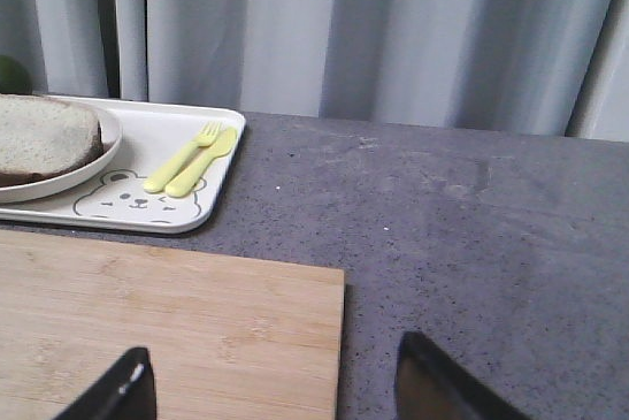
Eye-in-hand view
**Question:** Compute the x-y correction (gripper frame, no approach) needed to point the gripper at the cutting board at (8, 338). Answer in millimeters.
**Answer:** left 166 mm / down 118 mm

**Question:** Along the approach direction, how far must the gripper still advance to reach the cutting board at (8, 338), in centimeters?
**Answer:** about 20.8 cm

